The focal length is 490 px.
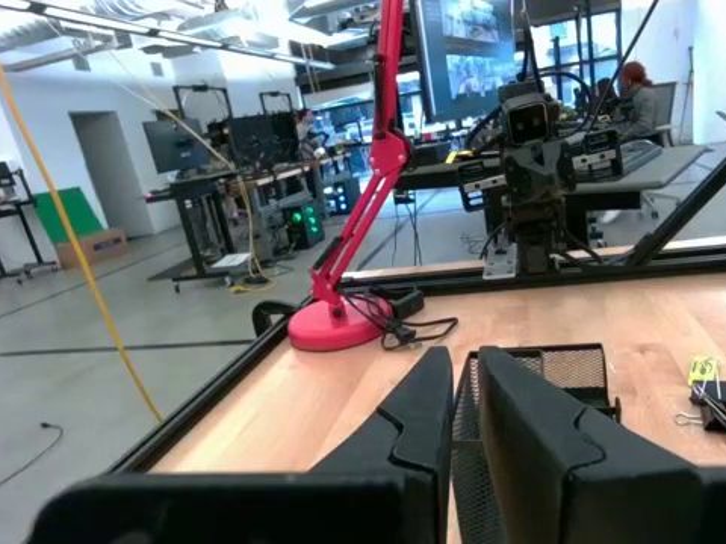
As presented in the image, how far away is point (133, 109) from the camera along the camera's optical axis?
5591mm

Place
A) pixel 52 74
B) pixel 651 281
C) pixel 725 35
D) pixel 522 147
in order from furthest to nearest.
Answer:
pixel 52 74
pixel 725 35
pixel 651 281
pixel 522 147

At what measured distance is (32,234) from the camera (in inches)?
218.95

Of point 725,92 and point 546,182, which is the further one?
point 725,92

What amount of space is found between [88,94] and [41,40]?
58.4 centimetres

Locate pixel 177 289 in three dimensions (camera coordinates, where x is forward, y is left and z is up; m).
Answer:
(4.586, 1.651, -0.157)

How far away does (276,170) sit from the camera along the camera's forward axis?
4817mm

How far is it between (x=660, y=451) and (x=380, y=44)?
20.40 inches

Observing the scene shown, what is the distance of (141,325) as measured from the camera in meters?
3.82

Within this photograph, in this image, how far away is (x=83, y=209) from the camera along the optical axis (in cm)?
551.1

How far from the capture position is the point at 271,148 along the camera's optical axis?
480.5 centimetres

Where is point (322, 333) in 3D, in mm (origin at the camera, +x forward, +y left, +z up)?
(653, 51, -81)

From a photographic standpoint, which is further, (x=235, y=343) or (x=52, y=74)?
(x=52, y=74)

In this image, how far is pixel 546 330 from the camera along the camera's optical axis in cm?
57.4

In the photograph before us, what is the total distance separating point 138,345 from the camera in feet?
11.17

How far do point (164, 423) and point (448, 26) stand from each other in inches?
48.26

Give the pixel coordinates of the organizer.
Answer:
[554, 370]

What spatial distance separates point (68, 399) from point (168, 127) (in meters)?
2.54
